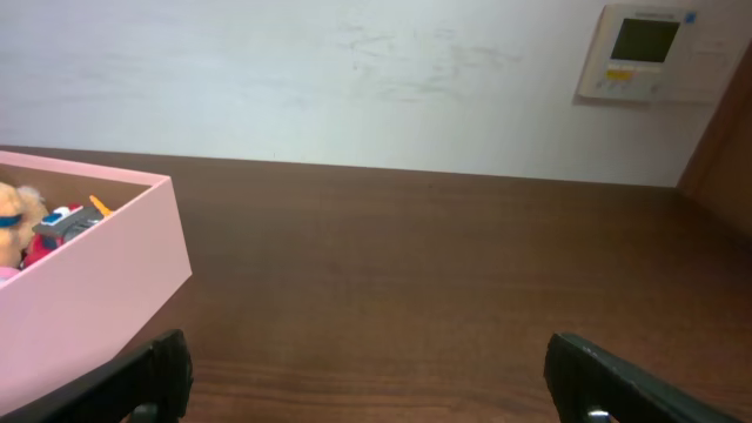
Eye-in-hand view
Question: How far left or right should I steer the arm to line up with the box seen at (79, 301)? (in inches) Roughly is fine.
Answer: 7 in to the left.

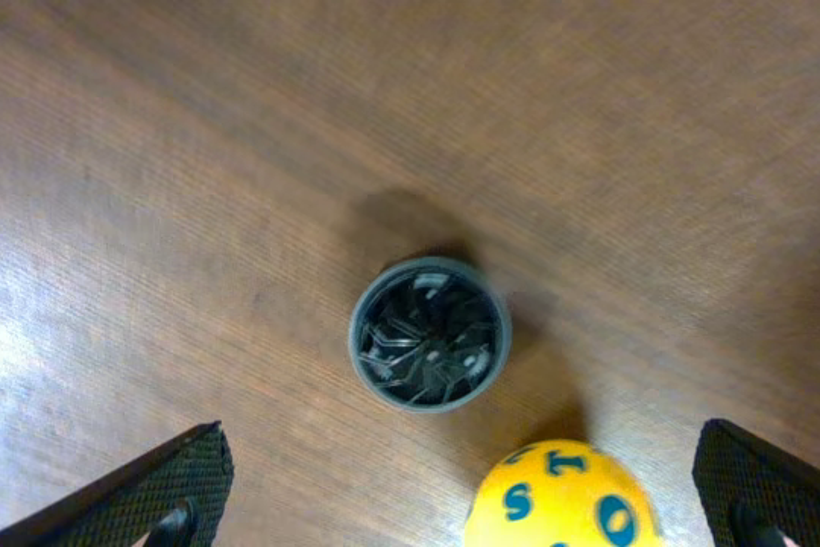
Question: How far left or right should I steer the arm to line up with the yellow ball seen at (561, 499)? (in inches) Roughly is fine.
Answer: 1 in to the right.

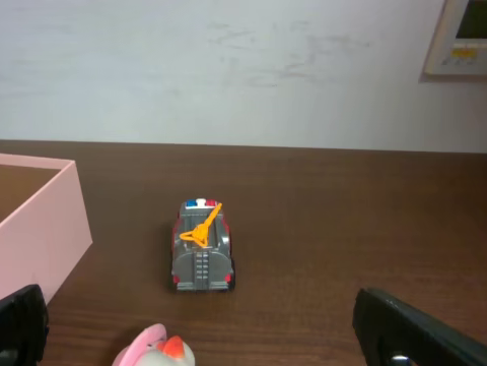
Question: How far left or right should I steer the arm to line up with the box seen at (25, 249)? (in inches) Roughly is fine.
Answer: 6 in to the left.

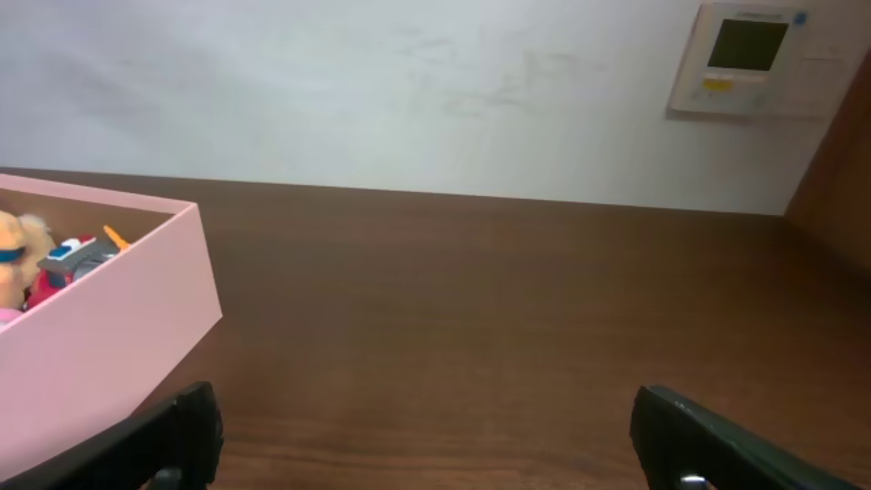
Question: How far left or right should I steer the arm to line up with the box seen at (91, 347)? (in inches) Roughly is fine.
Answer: 7 in to the left.

